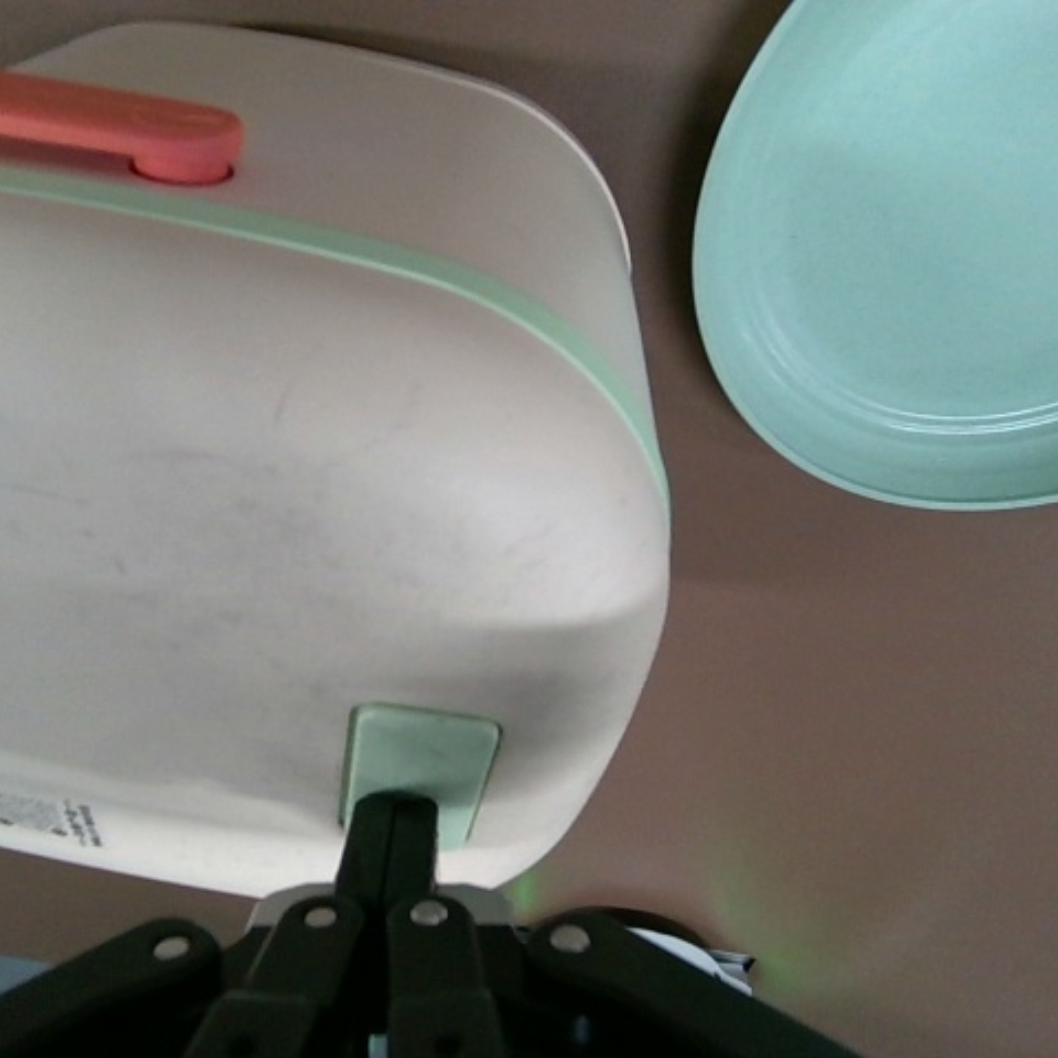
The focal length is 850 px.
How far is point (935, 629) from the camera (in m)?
0.365
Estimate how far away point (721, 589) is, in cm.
36.5
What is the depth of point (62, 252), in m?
0.116
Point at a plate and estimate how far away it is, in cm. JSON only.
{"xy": [924, 243], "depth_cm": 25.6}
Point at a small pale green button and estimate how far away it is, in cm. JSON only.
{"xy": [435, 754], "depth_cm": 14.7}
